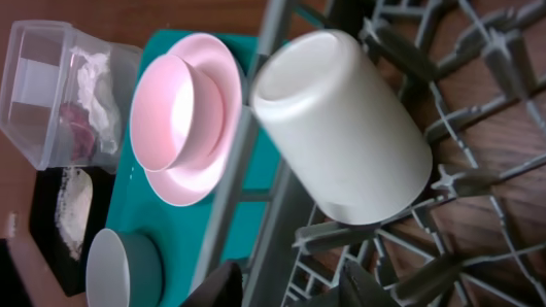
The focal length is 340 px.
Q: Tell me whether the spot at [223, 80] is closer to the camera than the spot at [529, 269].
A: no
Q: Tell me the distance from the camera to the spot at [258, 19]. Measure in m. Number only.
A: 0.345
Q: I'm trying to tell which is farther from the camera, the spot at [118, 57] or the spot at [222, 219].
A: spot at [118, 57]
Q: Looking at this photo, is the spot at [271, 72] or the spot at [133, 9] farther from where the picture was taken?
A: spot at [133, 9]
